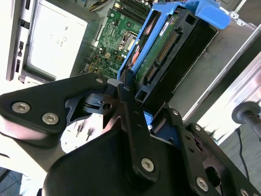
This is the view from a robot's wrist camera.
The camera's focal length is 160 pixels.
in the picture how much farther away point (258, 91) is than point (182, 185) Approx. 39.9 cm.
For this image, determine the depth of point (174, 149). Approx. 8.9 cm.
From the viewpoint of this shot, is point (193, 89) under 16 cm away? No.
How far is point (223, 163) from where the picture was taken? Approx. 9.4 cm.
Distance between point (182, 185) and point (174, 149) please Approx. 2.2 cm.
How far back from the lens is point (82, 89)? Approx. 9.5 cm.
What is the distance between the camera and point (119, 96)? Approx. 10.6 cm.
